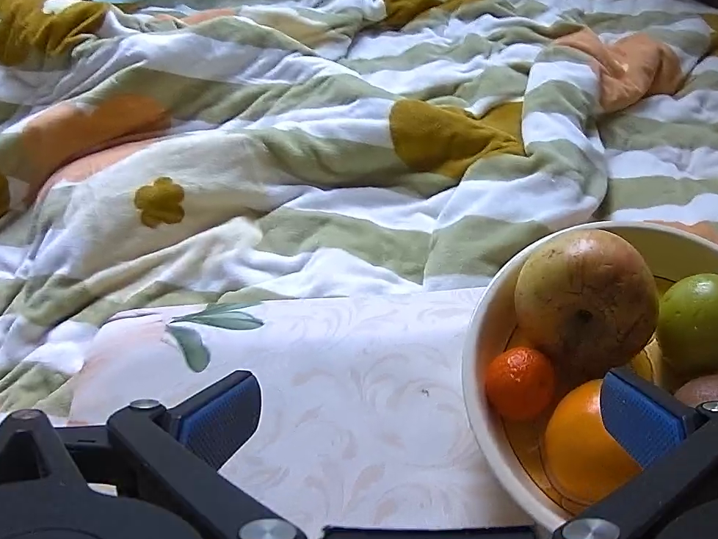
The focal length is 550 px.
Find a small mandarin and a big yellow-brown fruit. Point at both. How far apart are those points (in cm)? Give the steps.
Small mandarin: at (519, 383), depth ≈ 24.2 cm
Big yellow-brown fruit: at (585, 305), depth ≈ 24.0 cm
Gap in the image plane ≈ 4.6 cm
Depth gap = 24.2 - 24.0 = 0.2 cm
Total distance = √(gap in the image plane² + depth gap²) = √(4.6² + 0.2²) = 4.6 cm
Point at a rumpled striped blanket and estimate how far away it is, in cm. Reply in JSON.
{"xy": [356, 121], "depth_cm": 65.5}
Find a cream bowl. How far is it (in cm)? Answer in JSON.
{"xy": [475, 349], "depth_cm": 25.5}
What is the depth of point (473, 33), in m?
0.874
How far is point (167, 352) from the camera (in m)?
0.291
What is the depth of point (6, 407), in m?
0.439
